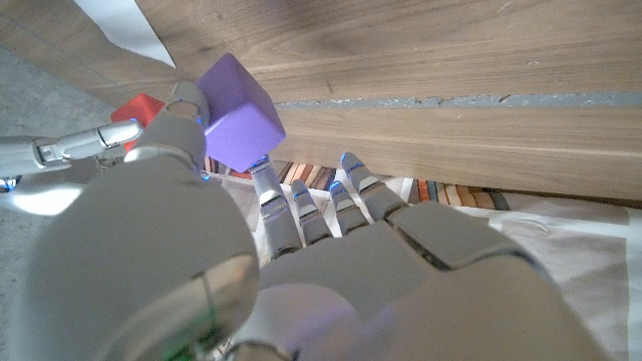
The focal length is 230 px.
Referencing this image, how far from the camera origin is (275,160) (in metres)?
0.700

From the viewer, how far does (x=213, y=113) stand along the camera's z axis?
119 mm

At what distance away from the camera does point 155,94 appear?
498 mm

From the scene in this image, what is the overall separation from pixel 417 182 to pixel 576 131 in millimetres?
278

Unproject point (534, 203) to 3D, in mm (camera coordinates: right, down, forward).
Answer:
(375, 27, 387)

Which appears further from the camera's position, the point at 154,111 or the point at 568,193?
the point at 568,193

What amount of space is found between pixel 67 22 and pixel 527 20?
573 mm

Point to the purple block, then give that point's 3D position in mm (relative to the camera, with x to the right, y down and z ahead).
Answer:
(241, 113), at (-39, -34, 117)

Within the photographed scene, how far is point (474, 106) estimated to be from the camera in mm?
257

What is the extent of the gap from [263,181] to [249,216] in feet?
1.845

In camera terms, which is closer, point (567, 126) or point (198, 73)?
point (567, 126)

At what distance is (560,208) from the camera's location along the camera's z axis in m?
0.367

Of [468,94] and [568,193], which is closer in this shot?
[468,94]

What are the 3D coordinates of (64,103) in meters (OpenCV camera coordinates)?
(-0.679, -0.204, 0.608)

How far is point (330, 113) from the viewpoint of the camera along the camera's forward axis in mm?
359

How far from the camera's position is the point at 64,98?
1.986 feet

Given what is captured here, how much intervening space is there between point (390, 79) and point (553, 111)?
0.167m

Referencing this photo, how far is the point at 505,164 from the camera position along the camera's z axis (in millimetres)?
348
